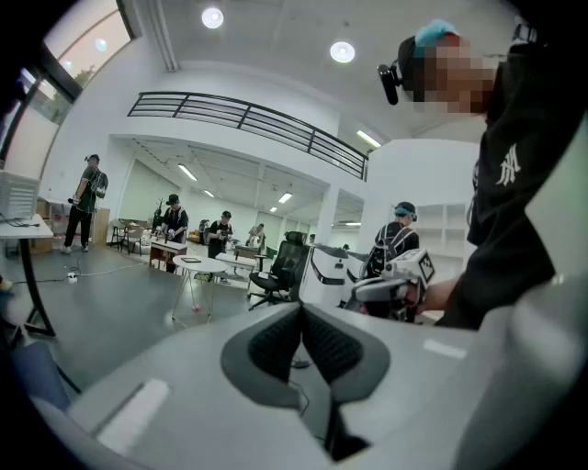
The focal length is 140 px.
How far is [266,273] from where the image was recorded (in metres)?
2.09

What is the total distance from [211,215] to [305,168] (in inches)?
215.63

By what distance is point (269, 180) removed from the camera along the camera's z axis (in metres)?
3.85

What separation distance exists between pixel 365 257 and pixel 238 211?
19.504 ft

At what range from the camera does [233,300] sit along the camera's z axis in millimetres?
1817

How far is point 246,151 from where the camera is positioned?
2199mm

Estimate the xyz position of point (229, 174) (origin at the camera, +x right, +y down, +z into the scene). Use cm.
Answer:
(-213.5, -182.0, 384.2)

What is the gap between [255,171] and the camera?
11.119 feet

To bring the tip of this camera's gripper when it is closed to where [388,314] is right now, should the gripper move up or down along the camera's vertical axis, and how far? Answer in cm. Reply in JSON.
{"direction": "down", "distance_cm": 9.8}

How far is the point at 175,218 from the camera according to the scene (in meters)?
2.25

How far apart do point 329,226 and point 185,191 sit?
685.7 cm

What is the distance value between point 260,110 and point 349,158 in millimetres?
2401

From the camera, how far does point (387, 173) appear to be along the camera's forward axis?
8.211 feet

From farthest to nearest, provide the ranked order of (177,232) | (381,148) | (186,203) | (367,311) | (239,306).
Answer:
1. (186,203)
2. (381,148)
3. (177,232)
4. (239,306)
5. (367,311)

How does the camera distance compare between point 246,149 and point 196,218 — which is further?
point 196,218

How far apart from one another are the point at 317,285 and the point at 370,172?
294.3 centimetres

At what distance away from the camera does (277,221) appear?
704.3 cm

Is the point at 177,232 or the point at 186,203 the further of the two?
the point at 186,203

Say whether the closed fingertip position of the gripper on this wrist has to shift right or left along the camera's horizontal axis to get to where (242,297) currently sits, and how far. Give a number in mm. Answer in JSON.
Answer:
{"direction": "left", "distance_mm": 891}

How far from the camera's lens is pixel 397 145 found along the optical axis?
2.28 metres

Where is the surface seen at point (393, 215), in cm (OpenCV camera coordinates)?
(142.8, -27.0, 181.6)

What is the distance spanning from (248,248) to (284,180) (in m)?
2.49

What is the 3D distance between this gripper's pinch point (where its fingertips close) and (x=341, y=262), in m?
1.85

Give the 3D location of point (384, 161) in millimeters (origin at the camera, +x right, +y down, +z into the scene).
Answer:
(1943, -1629, 2602)

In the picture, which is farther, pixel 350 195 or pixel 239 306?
pixel 350 195

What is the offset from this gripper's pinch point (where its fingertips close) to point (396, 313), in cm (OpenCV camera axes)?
(17.2, 9.4, 9.0)

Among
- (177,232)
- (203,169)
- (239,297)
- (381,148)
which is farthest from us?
(203,169)
